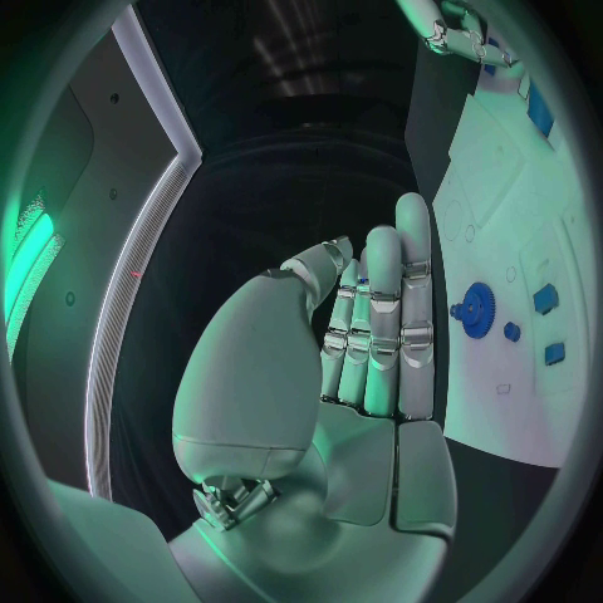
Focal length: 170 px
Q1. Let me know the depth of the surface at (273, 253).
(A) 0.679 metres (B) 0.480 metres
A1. (A)

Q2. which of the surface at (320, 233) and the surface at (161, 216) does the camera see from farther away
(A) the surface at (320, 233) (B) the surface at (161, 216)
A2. (B)

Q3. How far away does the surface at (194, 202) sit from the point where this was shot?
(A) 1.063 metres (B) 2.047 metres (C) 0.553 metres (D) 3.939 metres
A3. (A)

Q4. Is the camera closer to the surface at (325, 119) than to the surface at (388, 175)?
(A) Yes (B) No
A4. (B)

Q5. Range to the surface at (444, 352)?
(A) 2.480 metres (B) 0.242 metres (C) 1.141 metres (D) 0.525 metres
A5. (B)

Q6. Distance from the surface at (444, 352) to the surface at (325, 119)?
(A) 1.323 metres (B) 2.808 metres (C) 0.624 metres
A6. (A)

